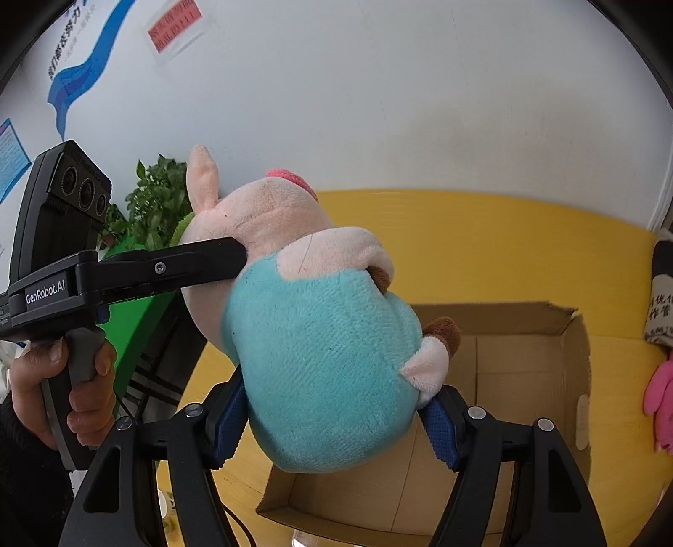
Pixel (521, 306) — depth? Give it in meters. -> 0.300 meters or so.
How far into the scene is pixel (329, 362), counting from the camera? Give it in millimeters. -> Approximately 81 millimeters.
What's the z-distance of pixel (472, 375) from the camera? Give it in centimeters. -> Roughly 33.3 centimeters.
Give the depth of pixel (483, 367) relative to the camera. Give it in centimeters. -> Looks like 33.2 centimeters.
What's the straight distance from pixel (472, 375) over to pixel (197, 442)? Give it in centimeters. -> 37.9 centimeters or so.
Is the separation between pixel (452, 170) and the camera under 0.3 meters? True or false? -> False.
